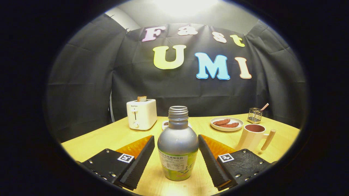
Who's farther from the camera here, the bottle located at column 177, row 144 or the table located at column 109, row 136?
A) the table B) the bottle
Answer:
A)
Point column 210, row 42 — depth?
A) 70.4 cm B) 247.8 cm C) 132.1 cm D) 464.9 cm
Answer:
A)
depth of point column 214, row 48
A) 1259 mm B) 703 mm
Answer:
B)
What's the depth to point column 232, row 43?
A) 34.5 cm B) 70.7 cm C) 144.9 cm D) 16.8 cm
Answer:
B)
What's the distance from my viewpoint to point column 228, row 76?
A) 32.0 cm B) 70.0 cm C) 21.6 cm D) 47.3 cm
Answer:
B)
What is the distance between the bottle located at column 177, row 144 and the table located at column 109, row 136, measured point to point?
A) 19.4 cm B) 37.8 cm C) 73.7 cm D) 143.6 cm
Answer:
B)
